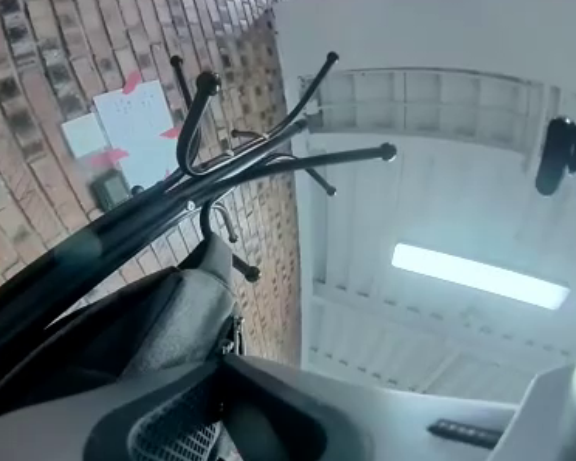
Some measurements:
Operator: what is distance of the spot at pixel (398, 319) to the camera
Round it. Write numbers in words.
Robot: Two hundred twenty-four centimetres.
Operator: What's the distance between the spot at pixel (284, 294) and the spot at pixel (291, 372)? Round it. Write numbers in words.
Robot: One hundred sixty-eight centimetres.
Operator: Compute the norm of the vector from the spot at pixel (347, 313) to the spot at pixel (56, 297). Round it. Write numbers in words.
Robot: Two hundred seventy-three centimetres.
